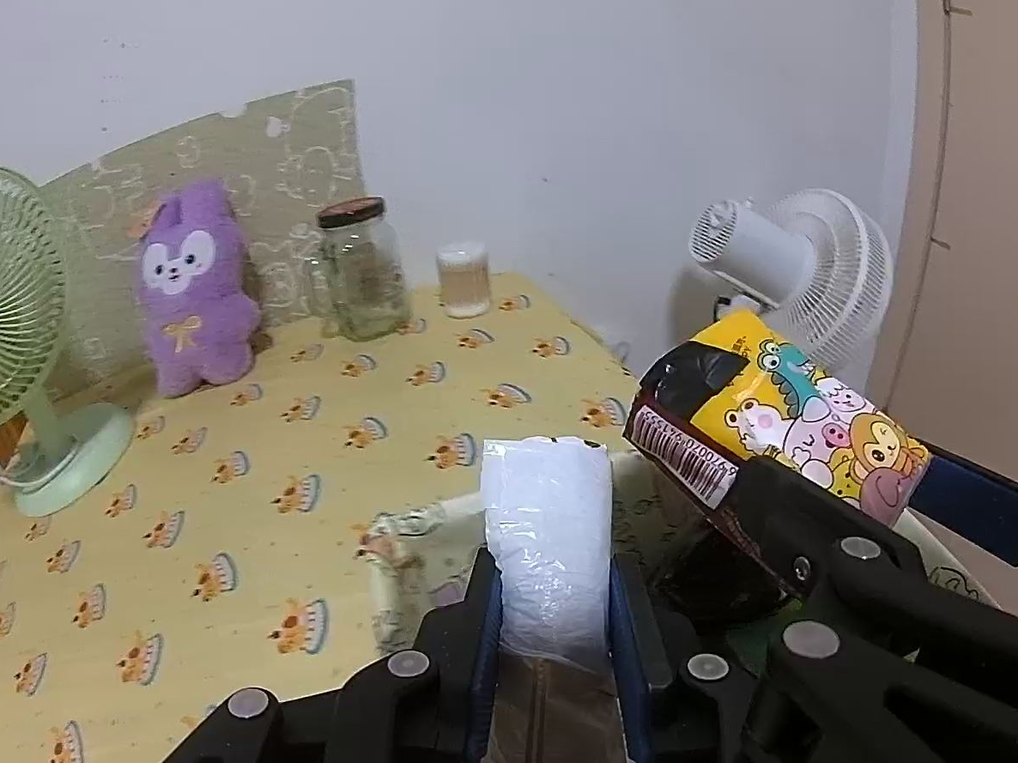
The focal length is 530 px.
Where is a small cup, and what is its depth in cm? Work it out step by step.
Position in the image: (465, 278)
Endpoints: (460, 242), (467, 317)
Span in the image = √((467 − 460)² + (317 − 242)²) = 75 px
Physical span ≈ 8.1 cm
Distance from the camera = focal length × physical span / span in the image = 530 × 8.1 / 75 = 57.2 cm
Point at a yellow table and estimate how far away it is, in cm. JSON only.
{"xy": [200, 514], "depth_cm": 32.6}
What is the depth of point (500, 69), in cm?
52.6
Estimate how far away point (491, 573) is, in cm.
10.6
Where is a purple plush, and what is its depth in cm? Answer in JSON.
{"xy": [193, 293], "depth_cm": 43.0}
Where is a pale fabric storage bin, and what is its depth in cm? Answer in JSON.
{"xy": [407, 539], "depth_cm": 18.4}
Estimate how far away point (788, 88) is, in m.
0.672
